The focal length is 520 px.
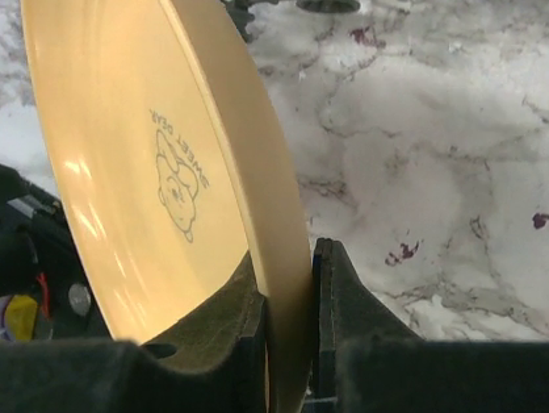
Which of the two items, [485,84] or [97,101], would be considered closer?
[97,101]

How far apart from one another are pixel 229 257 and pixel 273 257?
0.073m

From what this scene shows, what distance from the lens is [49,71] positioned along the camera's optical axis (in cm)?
23.3

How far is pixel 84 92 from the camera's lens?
23.2 centimetres

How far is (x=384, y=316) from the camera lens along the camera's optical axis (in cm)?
8.9

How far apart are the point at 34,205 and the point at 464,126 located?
42.3cm

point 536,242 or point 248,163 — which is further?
point 536,242

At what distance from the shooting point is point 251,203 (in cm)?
9.8

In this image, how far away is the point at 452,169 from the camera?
0.287 m

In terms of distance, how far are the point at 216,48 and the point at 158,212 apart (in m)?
0.130

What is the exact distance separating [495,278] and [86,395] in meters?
0.282

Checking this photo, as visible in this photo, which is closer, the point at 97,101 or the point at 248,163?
the point at 248,163

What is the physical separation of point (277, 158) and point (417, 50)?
8.57 inches

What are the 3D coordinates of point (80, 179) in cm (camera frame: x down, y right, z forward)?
(-1.3, -9.4, 25.9)

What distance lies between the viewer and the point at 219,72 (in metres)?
0.098

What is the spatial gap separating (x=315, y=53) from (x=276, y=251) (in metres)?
0.251

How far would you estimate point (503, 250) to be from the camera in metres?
0.276

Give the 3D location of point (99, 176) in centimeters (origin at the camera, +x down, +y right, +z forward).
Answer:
(-1.4, -8.3, 25.3)

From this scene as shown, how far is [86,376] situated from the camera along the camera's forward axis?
0.036m

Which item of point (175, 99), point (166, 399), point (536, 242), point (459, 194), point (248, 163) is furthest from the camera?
point (459, 194)

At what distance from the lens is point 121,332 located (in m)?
0.251

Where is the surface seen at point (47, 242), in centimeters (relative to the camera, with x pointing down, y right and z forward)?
(3.4, -21.3, 50.9)

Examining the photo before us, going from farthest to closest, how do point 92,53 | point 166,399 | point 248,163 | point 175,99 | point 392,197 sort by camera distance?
1. point 392,197
2. point 92,53
3. point 175,99
4. point 248,163
5. point 166,399
